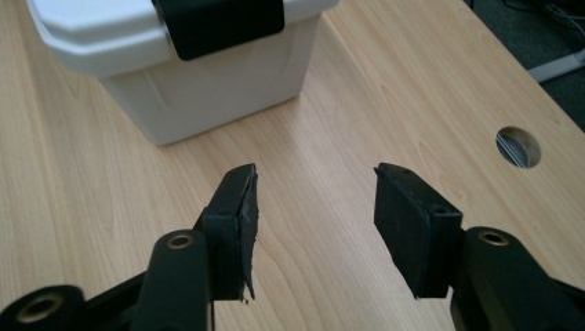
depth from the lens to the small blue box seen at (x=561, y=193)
I'd need a view that shows the small blue box, and this one doesn't.
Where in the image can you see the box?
(x=209, y=76)
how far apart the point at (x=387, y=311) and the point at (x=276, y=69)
approx. 21.4 cm
